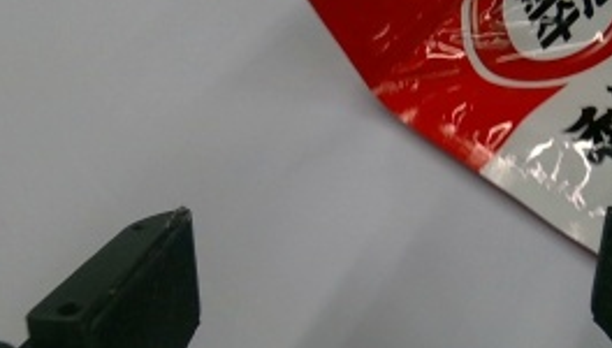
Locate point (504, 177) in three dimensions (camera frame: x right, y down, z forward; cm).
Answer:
(6.5, 0.1, 16.0)

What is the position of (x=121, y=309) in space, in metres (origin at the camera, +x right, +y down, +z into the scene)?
(-0.025, 0.019, 0.070)

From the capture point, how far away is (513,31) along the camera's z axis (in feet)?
0.598

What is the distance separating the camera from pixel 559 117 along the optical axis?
16.5cm

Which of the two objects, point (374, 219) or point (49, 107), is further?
point (49, 107)

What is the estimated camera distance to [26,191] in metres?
0.192

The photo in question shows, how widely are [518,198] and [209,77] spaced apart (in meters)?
0.127

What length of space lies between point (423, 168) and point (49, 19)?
189 mm

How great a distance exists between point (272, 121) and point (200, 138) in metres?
0.027

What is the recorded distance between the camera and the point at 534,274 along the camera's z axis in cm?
14.3

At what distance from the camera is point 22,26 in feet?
0.809

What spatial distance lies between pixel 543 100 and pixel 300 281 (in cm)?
10.3

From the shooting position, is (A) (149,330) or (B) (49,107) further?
(B) (49,107)

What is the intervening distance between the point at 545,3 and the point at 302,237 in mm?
124

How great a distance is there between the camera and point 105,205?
7.19 inches

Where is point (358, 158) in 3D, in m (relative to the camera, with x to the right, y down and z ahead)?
(0.018, -0.005, 0.175)

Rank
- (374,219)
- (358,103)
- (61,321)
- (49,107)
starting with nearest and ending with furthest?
(61,321) → (374,219) → (358,103) → (49,107)

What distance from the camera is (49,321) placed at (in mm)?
63

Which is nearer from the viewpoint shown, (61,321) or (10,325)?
(61,321)

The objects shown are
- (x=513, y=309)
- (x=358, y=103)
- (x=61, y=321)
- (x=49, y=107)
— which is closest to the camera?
(x=61, y=321)

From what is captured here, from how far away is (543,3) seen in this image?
183 millimetres

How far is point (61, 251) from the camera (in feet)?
0.574

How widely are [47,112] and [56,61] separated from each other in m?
0.029
